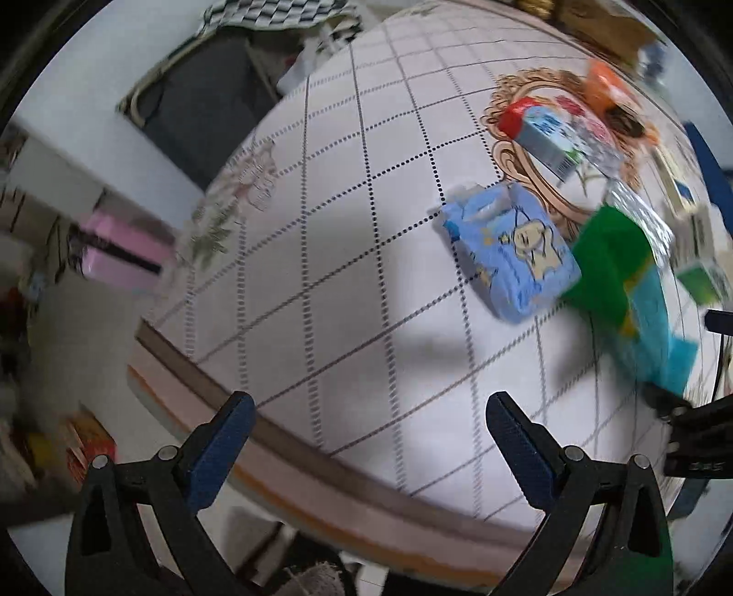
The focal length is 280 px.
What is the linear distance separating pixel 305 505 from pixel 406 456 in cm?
10.1

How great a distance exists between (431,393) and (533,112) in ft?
1.06

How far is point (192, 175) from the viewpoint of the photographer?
2.514 feet

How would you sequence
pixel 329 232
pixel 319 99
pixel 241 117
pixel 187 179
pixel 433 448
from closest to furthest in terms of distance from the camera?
pixel 433 448
pixel 329 232
pixel 319 99
pixel 241 117
pixel 187 179

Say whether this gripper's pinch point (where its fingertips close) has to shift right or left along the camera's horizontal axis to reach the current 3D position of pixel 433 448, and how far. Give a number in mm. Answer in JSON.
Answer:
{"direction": "right", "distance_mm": 46}

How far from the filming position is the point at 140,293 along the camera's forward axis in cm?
75.6

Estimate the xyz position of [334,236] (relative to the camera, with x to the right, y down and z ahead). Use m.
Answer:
(-0.030, -0.059, 0.221)

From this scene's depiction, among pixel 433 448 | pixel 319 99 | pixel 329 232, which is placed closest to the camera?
pixel 433 448

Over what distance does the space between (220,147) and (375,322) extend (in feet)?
2.89

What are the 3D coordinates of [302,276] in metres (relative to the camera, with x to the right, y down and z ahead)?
(-0.056, -0.026, 0.220)

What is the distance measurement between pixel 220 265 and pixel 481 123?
0.994ft

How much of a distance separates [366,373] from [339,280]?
0.07 metres

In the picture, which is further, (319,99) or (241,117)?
(241,117)

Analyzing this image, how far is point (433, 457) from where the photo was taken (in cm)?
18.9

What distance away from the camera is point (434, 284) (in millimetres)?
210

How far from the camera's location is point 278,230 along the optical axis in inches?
8.98

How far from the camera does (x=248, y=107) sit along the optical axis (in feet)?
2.15

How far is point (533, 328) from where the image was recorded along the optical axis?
0.647ft

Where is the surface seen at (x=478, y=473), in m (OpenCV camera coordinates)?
(0.085, 0.131, 0.184)

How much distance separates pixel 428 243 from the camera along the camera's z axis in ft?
0.71

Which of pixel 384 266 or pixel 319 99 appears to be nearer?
pixel 384 266

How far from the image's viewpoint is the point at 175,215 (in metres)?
0.82

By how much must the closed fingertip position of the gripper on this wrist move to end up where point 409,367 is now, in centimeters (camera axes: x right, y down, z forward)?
(2.8, 0.7, 6.9)

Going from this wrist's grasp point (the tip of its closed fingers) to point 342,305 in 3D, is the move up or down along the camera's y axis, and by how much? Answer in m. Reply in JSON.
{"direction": "up", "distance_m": 0.038}

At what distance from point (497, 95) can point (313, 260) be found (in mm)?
294

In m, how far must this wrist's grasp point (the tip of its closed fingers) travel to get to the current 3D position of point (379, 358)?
0.07

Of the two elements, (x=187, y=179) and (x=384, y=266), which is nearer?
(x=384, y=266)
